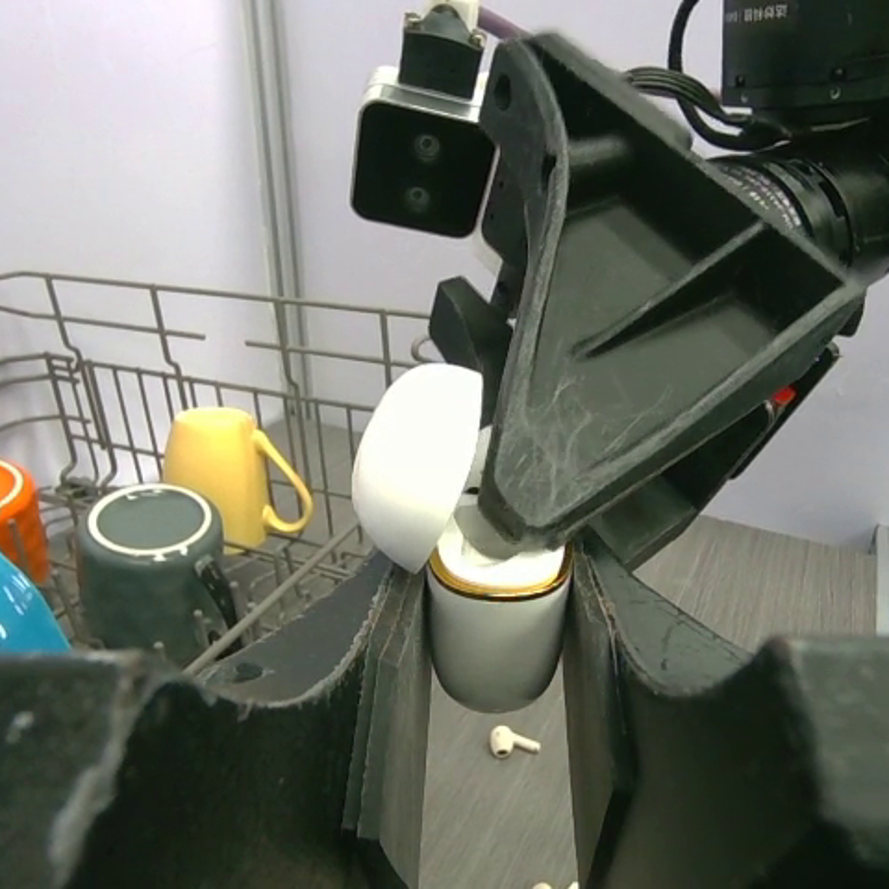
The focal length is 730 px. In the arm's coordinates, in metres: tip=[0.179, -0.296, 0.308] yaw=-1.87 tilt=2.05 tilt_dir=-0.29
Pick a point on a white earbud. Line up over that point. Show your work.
White earbud: at (502, 739)
Going straight down, the gripper lands at: (498, 537)
Gap right in the picture ~ 0.002 m
Gap up in the picture ~ 0.221 m (measured parallel to the ground, though from here the point appears below the landing spot)
Picture right, in the arm's axes = (cos(yaw), sin(yaw)) = (cos(-1.87), sin(-1.87)) = (-0.295, -0.956)
Picture up, in the arm's axes = (-sin(yaw), cos(yaw)) = (0.956, -0.295)
Move = gap right * picture right + gap up * picture up = 0.002 * (-0.295, -0.956) + 0.221 * (0.956, -0.295) = (0.211, -0.067) m
Goal = tip + move = (0.179, -0.296) + (0.211, -0.067) = (0.390, -0.363) m
Length of the move = sqrt(0.211**2 + (-0.067)**2) = 0.221 m
Lined up already (within 0.02 m)? 0.221 >= 0.02, so no
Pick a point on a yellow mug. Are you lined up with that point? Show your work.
Yellow mug: at (219, 445)
Going straight down, the gripper lands at: (498, 537)
Gap right in the picture ~ -0.211 m
Gap up in the picture ~ 0.371 m
Picture right, in the arm's axes = (cos(yaw), sin(yaw)) = (cos(-1.87), sin(-1.87)) = (-0.295, -0.956)
Picture up, in the arm's axes = (-sin(yaw), cos(yaw)) = (0.956, -0.295)
Move = gap right * picture right + gap up * picture up = -0.211 * (-0.295, -0.956) + 0.371 * (0.956, -0.295) = (0.417, 0.092) m
Goal = tip + move = (0.179, -0.296) + (0.417, 0.092) = (0.596, -0.204) m
Length of the move = sqrt(0.417**2 + 0.092**2) = 0.427 m
Lined up (within 0.02 m)? 0.427 >= 0.02, so no
